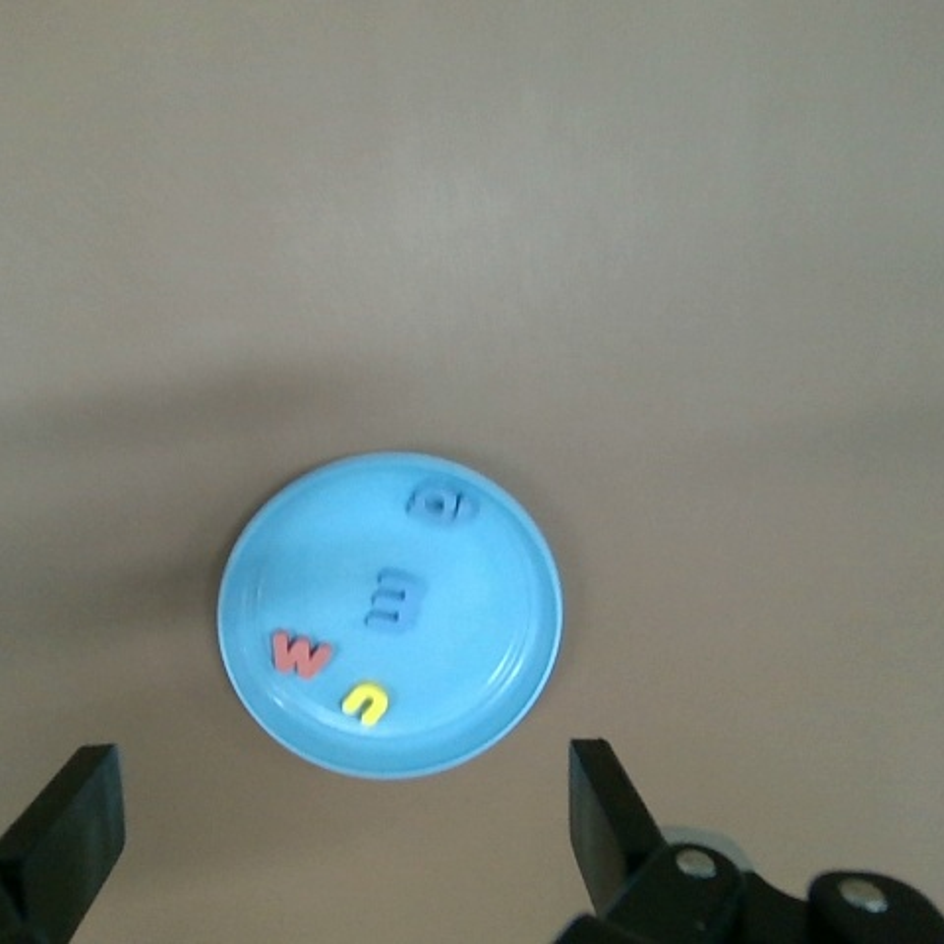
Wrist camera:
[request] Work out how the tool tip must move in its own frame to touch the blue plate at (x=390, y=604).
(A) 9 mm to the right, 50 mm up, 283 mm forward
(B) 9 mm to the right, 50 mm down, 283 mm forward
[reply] (B)
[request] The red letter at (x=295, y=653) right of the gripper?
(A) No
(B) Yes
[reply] (A)
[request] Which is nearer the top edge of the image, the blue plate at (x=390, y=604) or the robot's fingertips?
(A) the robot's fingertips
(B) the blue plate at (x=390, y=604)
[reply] (B)
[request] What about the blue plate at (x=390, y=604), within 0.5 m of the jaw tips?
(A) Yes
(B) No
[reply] (A)
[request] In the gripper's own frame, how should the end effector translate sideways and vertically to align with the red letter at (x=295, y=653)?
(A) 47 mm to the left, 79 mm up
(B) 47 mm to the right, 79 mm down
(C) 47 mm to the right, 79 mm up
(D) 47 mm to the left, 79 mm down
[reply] (D)
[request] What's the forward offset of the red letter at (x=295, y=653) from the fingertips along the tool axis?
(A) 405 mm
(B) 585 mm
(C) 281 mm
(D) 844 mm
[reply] (C)
